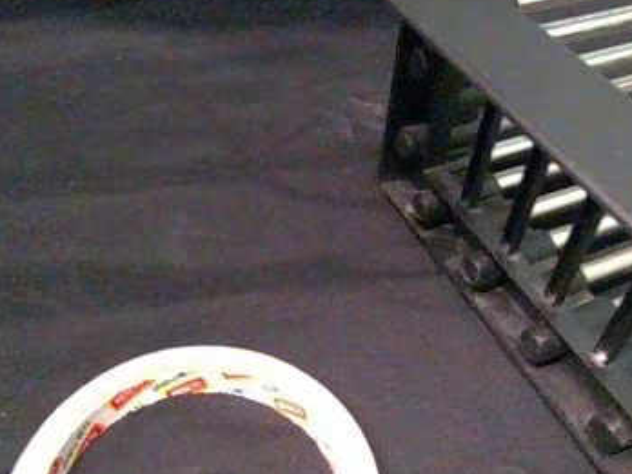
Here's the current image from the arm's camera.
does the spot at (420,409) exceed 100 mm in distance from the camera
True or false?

True.

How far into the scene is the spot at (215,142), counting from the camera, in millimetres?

Around 292 mm.

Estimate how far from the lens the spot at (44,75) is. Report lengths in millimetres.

Around 323 mm.

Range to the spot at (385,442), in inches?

Around 7.7 in.

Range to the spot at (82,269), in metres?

Around 0.239 m.

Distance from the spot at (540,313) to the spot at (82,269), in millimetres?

Around 147 mm.

